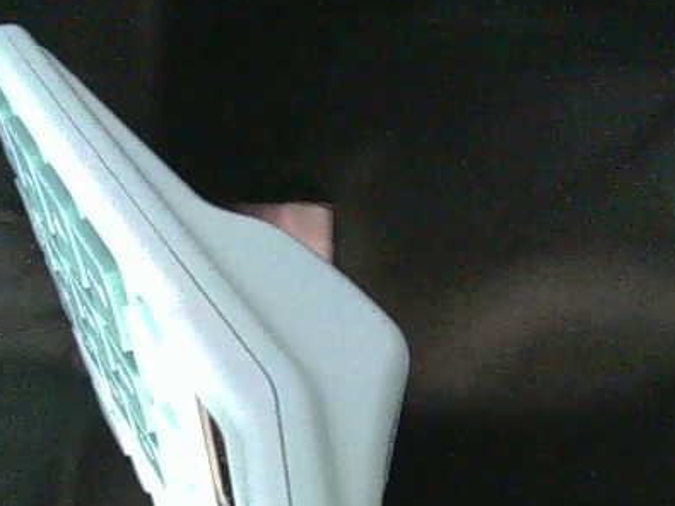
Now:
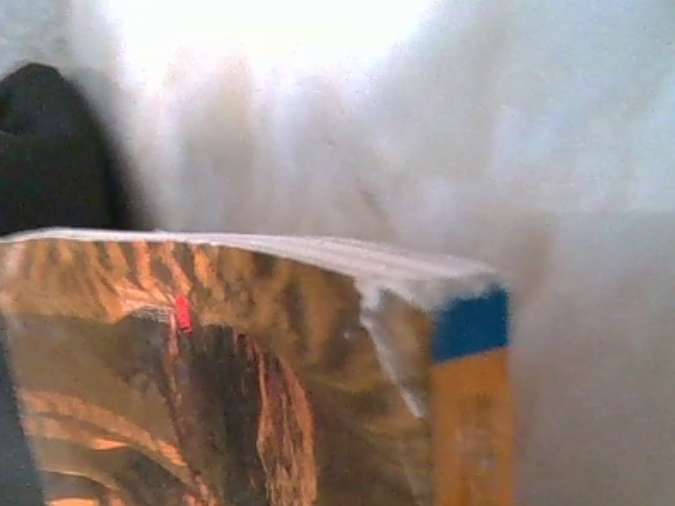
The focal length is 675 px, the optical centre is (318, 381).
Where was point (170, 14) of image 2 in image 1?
out of view
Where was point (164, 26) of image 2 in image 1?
out of view
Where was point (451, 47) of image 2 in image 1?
out of view
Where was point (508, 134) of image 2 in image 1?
out of view
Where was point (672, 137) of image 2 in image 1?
out of view
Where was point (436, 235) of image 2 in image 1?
out of view
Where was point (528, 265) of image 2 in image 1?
out of view
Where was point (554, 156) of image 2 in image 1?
out of view
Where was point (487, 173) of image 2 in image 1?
out of view
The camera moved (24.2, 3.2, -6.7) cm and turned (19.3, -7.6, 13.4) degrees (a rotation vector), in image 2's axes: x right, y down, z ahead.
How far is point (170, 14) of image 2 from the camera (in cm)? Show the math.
Same point in image 1: out of view, so can't triangulate
Estimated depth ≈ 19.0 cm
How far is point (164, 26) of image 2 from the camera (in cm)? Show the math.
Same point in image 1: out of view, so can't triangulate
Estimated depth ≈ 19.5 cm
